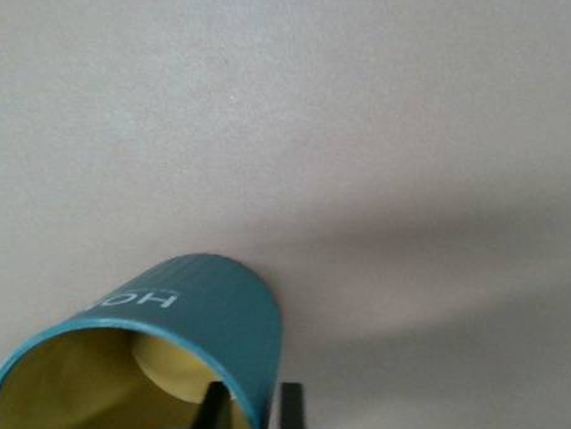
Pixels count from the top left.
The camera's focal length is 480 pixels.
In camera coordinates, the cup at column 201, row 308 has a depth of 159 millimetres.
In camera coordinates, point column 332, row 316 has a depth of 221 millimetres.
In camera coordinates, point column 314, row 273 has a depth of 219 millimetres.
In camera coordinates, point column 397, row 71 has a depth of 205 millimetres.
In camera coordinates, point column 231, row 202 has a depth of 218 millimetres.
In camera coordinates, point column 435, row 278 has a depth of 214 millimetres.
